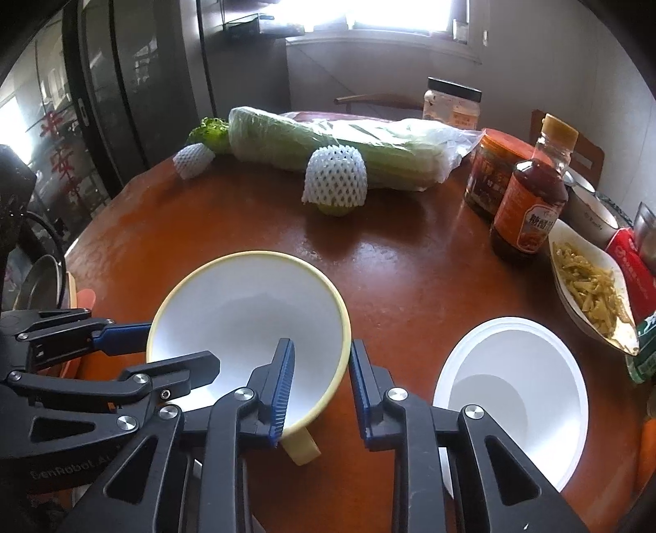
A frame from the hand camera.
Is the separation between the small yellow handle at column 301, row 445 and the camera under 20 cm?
yes
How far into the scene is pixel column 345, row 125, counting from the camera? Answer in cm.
25.7 cm
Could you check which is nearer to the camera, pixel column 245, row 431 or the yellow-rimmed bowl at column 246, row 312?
pixel column 245, row 431
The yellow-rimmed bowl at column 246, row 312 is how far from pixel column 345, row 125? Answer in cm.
23.8 cm
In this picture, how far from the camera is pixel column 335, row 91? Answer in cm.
100.3 cm
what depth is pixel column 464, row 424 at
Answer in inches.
2.4 in
